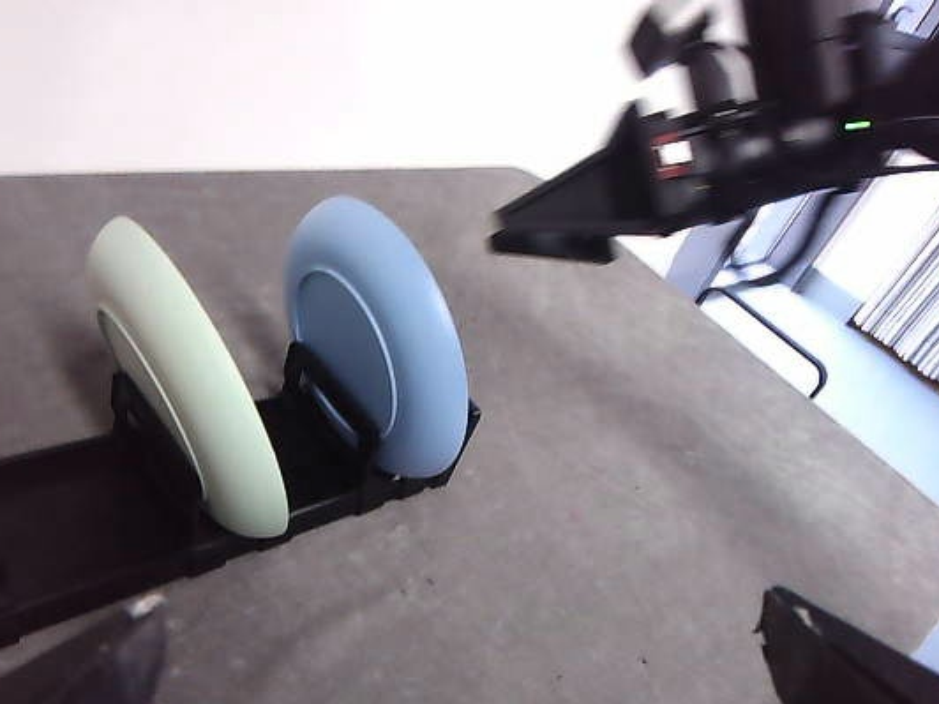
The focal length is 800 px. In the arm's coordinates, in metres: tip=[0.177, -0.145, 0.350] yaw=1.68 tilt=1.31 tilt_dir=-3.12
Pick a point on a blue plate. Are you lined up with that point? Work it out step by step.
Blue plate: at (368, 307)
Going straight down, the gripper lands: below the image
Gap right in the image ~ -0.017 m
Gap up in the image ~ 0.344 m
Image right, in the arm's axes = (cos(yaw), sin(yaw)) = (cos(1.68), sin(1.68)) = (-0.109, 0.994)
Image up, in the arm's axes = (-sin(yaw), cos(yaw)) = (-0.994, -0.109)
Move = gap right * image right + gap up * image up = -0.017 * (-0.109, 0.994) + 0.344 * (-0.994, -0.109) = (-0.340, -0.054) m
New position = tip + move = (0.177, -0.145) + (-0.340, -0.054) = (-0.163, -0.199) m
Distance to move = sqrt((-0.340)**2 + (-0.054)**2) = 0.344 m
Lined up (within 0.02 m)? 0.344 >= 0.02, so no
